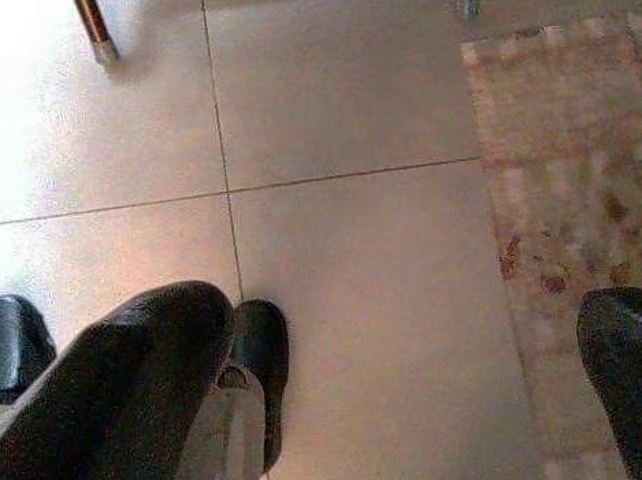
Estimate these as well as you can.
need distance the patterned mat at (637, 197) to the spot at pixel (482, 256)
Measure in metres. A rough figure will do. 0.20 m
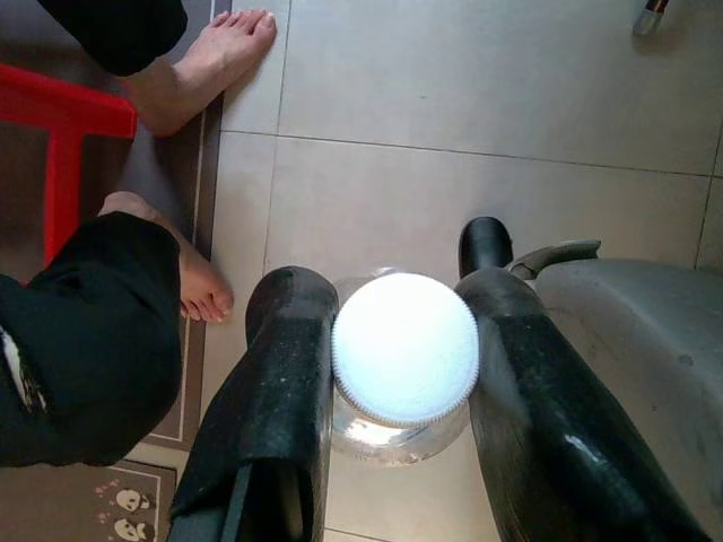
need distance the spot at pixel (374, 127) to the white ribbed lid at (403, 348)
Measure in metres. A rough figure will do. 0.59 m
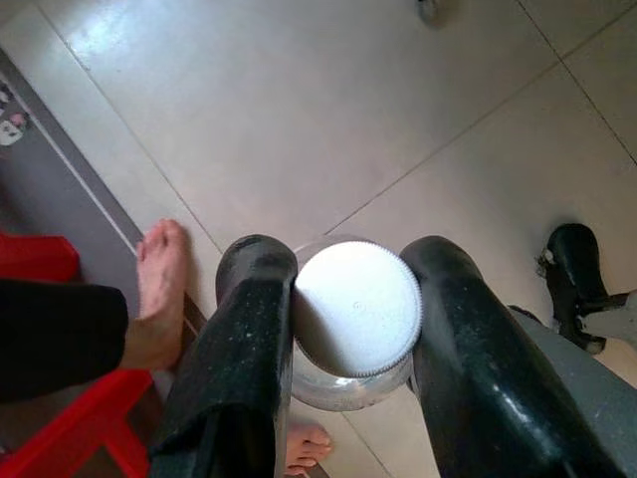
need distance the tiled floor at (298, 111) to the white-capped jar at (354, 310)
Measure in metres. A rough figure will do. 0.60 m
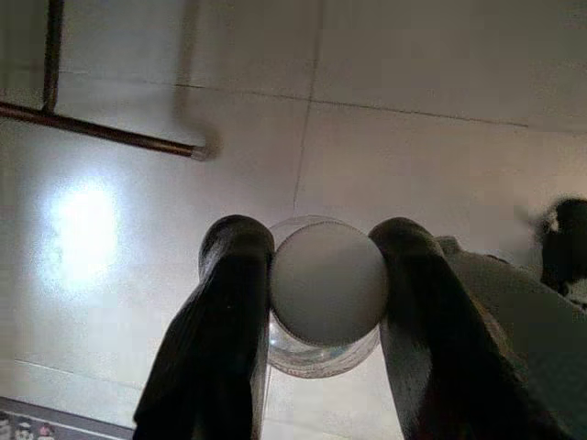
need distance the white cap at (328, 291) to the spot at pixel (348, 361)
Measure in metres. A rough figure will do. 0.03 m
